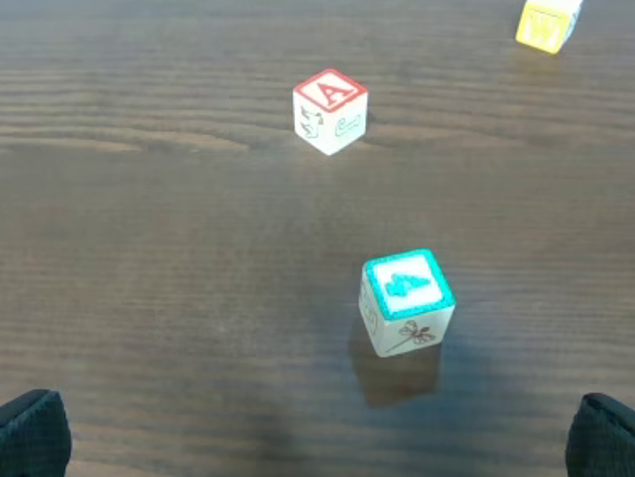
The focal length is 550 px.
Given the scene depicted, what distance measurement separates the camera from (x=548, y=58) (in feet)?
1.188

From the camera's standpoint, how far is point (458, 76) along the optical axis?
1.148 ft

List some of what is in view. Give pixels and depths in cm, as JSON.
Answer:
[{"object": "green block", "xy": [406, 302], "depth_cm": 21.1}, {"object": "pale yellow block", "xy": [549, 17], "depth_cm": 35.1}]

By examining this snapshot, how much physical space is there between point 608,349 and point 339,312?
4.54 inches

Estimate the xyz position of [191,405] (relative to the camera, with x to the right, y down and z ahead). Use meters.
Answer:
(-0.050, 0.066, 0.218)

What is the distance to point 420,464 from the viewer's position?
0.204 metres

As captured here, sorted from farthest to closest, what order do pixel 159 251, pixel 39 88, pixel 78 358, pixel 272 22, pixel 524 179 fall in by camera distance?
1. pixel 272 22
2. pixel 39 88
3. pixel 524 179
4. pixel 159 251
5. pixel 78 358

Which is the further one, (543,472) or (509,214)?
(509,214)

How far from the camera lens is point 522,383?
22.3 cm

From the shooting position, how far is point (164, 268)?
259mm

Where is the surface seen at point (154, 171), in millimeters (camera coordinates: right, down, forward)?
(-90, -37, 300)

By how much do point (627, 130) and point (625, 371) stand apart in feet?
0.520

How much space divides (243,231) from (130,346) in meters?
0.076

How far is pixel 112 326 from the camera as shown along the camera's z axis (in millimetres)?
240

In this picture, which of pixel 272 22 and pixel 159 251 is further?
pixel 272 22

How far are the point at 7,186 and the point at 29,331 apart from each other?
3.82 inches

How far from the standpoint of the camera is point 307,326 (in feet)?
0.788

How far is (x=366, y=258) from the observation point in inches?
10.31
